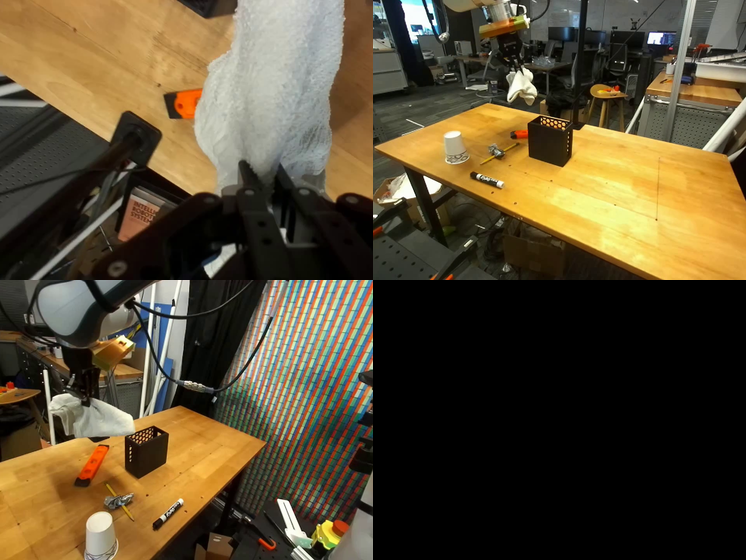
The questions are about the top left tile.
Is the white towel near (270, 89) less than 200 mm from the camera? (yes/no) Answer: Yes.
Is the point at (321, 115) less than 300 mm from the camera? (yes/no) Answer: Yes.
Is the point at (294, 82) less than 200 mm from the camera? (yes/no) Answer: Yes.
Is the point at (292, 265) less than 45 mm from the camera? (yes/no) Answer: No.
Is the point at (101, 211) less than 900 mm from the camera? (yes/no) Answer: No.
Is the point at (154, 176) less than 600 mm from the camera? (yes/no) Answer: No.
